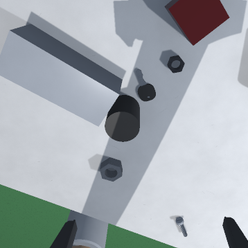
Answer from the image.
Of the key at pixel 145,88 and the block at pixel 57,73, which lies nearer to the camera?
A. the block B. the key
A

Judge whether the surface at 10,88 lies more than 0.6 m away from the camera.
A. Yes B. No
B

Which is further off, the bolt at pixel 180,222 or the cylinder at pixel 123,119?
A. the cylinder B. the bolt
B

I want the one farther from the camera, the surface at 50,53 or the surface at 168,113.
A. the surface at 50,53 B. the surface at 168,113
B

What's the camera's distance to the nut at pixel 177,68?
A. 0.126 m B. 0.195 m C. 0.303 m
C

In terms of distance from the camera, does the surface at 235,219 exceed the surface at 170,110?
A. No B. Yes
B

